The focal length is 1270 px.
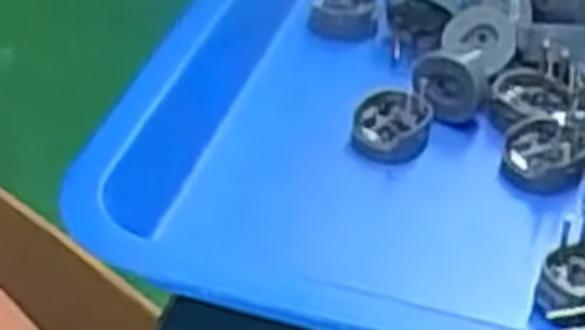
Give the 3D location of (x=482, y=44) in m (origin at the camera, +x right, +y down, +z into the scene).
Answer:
(0.071, -0.045, 0.483)

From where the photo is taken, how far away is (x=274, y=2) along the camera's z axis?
1.753 ft

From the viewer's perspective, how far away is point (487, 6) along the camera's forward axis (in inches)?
19.05

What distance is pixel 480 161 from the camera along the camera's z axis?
45.3 centimetres

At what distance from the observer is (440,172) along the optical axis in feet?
1.476

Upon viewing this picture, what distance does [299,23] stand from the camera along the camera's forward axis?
524 mm

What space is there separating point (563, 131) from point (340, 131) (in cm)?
7.6

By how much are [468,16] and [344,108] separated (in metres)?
0.066

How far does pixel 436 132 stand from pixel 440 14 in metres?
0.061

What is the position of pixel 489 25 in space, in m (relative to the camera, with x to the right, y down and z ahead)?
(0.073, -0.052, 0.482)

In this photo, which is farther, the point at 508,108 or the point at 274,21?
the point at 274,21

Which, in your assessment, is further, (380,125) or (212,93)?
(212,93)

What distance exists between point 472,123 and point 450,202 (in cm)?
4.0

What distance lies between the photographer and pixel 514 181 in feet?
1.447

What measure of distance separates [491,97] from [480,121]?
1.2 cm

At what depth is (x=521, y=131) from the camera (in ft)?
1.490

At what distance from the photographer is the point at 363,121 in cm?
45.4

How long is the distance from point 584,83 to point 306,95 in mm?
101

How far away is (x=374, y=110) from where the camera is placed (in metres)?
0.455

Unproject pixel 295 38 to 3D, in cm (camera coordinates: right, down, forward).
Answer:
(0.1, -5.2, 51.9)

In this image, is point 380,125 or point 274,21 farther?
point 274,21
